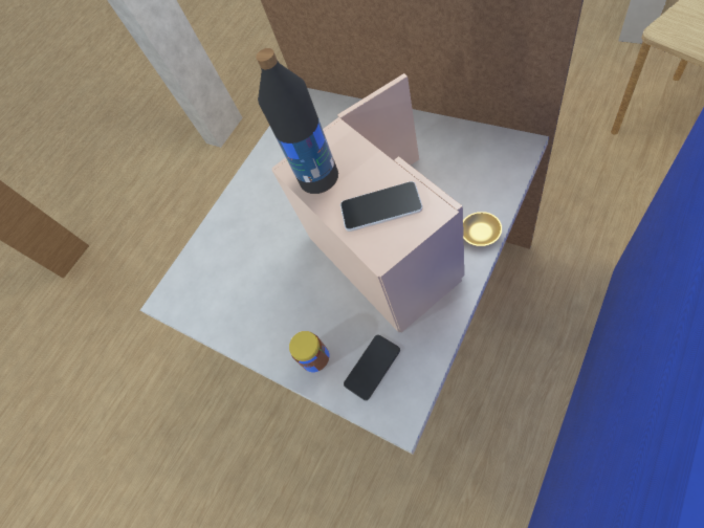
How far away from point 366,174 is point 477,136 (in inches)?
20.23

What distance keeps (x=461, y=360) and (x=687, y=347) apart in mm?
1163

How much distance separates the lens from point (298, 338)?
42.07 inches

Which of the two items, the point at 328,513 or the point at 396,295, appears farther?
the point at 328,513

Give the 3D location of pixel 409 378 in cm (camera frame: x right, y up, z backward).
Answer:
(12.9, -25.8, -107.0)

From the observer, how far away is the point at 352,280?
1.175 meters

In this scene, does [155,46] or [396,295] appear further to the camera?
[155,46]

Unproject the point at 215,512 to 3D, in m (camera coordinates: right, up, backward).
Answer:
(-0.463, -0.846, -1.606)

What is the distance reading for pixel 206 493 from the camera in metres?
1.641

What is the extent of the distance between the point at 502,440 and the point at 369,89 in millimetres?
1181

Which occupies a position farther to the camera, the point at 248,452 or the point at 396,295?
the point at 248,452

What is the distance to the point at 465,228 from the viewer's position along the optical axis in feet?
3.962

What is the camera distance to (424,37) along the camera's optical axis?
3.962ft

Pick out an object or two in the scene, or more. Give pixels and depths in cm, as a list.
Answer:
- phone [371,367]: 109.2 cm
- bowl [481,228]: 120.5 cm
- bottle [295,125]: 82.7 cm

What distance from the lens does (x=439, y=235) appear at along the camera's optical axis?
911 mm

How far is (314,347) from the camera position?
41.35 inches

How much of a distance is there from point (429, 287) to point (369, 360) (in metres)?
0.221

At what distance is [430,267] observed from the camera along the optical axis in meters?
0.982
